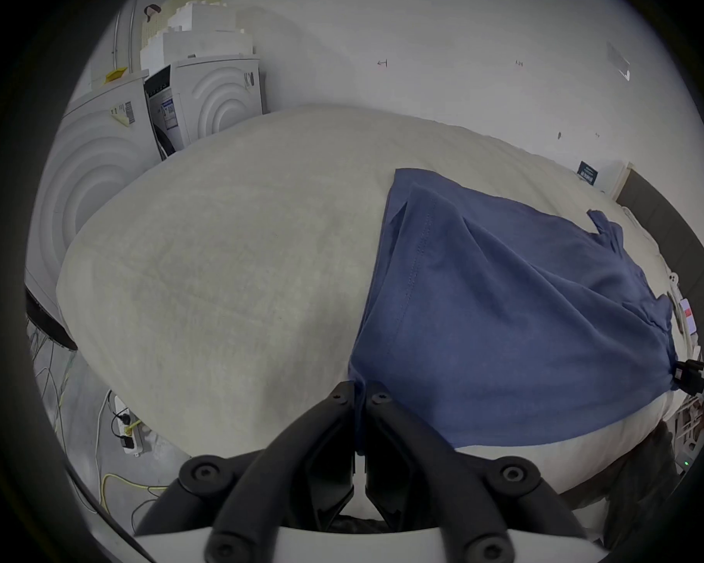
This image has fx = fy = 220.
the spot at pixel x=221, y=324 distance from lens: 0.126 metres
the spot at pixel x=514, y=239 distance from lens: 0.194 metres
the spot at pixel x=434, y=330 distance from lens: 0.131 metres
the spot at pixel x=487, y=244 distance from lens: 0.170 metres
